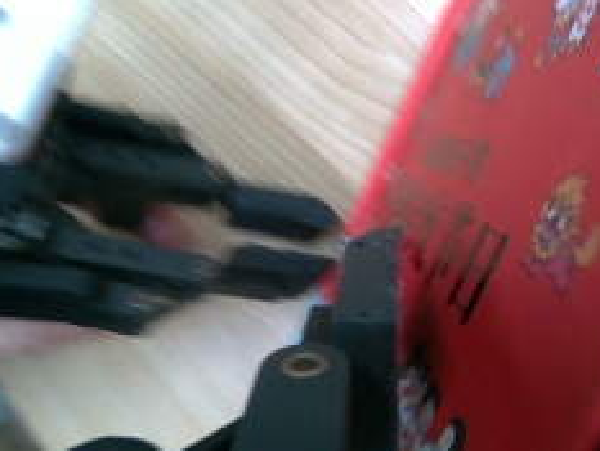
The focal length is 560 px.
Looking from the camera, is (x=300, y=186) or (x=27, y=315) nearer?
(x=27, y=315)

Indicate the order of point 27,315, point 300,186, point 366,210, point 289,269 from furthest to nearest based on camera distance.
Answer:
point 300,186
point 366,210
point 289,269
point 27,315

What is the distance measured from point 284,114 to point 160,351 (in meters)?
0.13

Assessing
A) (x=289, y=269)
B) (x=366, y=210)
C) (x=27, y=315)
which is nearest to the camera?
(x=27, y=315)

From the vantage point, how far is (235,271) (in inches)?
7.77

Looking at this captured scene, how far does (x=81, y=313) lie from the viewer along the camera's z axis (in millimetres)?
180

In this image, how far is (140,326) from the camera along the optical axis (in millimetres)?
188

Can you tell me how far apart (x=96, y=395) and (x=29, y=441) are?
11.5cm

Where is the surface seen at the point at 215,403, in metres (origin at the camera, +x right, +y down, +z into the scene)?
(-0.038, 0.082, 0.265)

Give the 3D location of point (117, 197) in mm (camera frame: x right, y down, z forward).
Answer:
(-66, -10, 221)

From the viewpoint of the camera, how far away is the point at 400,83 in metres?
0.23

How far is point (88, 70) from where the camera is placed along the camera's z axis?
314 millimetres

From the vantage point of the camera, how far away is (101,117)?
21.4cm

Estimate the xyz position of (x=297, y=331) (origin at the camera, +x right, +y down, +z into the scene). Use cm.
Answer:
(0.0, 4.6, 24.4)

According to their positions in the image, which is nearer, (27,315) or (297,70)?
(27,315)

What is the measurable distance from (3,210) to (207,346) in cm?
12.1

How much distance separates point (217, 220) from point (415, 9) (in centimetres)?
12.7

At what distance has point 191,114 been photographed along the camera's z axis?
0.28 metres

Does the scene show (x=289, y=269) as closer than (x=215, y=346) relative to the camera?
Yes

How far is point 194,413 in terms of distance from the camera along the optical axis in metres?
0.27

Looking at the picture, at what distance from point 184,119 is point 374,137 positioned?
100mm

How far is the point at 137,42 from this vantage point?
29.9 cm

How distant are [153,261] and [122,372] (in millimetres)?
133
